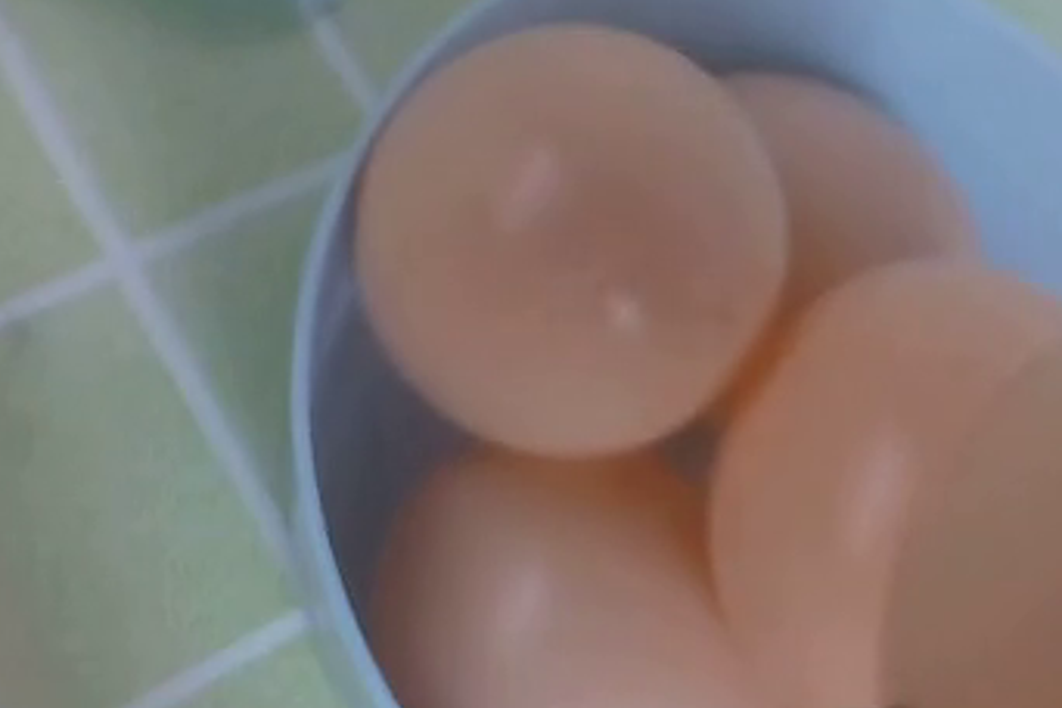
Q: For the egg near (569, 218), is its width over 10 cm?
A: no
Q: Say the depth of the egg near (569, 218).
A: 17.6 cm
